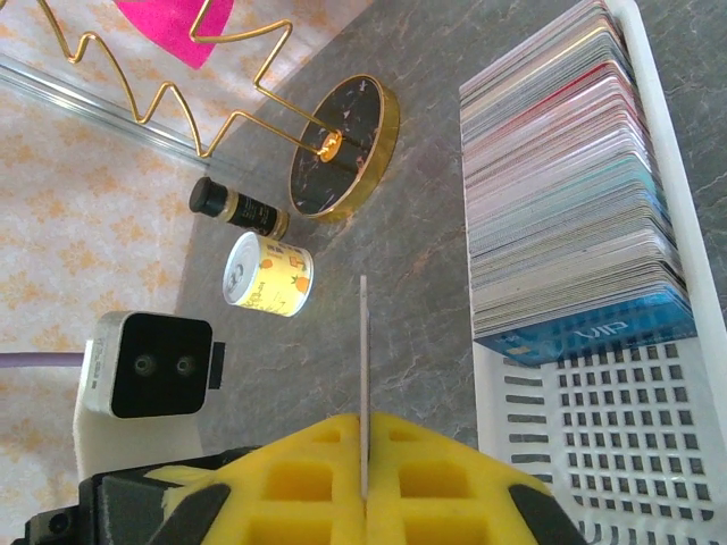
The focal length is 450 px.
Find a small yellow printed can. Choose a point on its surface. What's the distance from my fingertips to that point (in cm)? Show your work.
Where the fingertips would meet: pixel (369, 435), depth ≈ 9.3 cm
Small yellow printed can: pixel (268, 273), depth ≈ 42.0 cm
Forward = object depth − fingertip depth = 42.0 − 9.3 = 32.7 cm
Right of the fingertips ≈ -9.4 cm
Down from the fingertips ≈ -3.1 cm
Distance = √(forward² + right² + down²) = √(32.7² + (-9.4)² + (-3.1)²) = 34.2 cm
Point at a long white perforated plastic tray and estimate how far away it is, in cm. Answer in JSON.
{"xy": [621, 430], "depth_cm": 20.5}
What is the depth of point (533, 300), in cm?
19.8
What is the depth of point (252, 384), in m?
0.488
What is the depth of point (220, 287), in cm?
63.2
